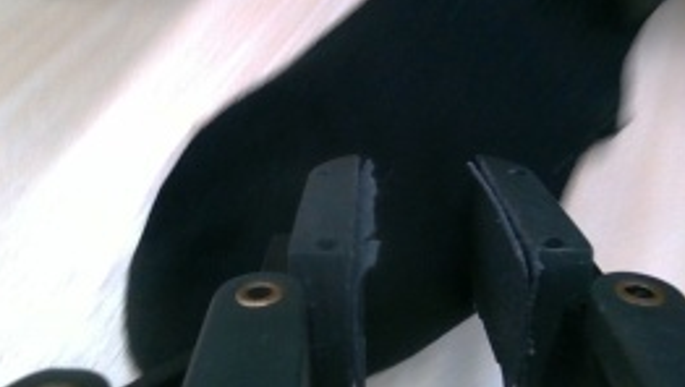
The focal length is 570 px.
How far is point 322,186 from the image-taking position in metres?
0.09

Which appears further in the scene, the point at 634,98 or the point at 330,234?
the point at 634,98

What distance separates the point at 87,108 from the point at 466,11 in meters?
0.11

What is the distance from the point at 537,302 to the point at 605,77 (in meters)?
0.13

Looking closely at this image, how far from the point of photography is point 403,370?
0.392 ft

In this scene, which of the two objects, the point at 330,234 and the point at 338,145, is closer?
the point at 330,234

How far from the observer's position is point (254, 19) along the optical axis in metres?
0.15

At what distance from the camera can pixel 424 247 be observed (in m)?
0.11

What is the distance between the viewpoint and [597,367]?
71 millimetres

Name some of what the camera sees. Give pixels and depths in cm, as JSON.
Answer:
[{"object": "knit black sock", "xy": [437, 100], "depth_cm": 14.8}]

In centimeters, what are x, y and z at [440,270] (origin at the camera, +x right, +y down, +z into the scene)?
(1.9, 1.5, 11.0)

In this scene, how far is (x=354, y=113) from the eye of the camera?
0.14 meters

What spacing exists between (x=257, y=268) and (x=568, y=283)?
5.1 centimetres

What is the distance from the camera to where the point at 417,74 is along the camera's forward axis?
0.15 m

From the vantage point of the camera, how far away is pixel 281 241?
0.09 meters

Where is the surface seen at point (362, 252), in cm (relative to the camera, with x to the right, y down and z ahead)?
(0.3, 0.8, 8.2)

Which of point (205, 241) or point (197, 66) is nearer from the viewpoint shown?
point (205, 241)

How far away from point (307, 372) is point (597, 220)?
0.376 ft
